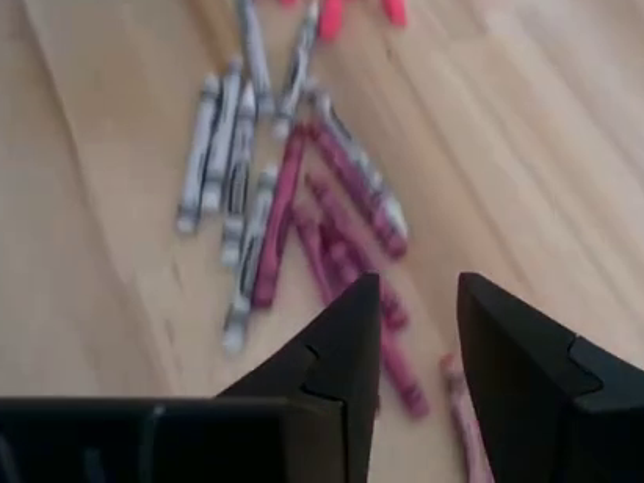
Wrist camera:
If the robot turns its camera a little to the right, does the grey crayon near (217, 163) move toward the middle of the view?
Options: yes | no
no
Is a small leftward camera yaw a good way to centre the grey crayon near (217, 163)?
Options: no | yes
yes
From the camera's view, which way would the maroon crayon near (279, 217) have to be slid to move it toward the gripper, right or left?
Options: right | left
right
Would nudging the maroon crayon near (279, 217) a little to the left in the camera's view make the gap between the maroon crayon near (279, 217) and the gripper larger or smaller?
Options: larger | smaller
larger
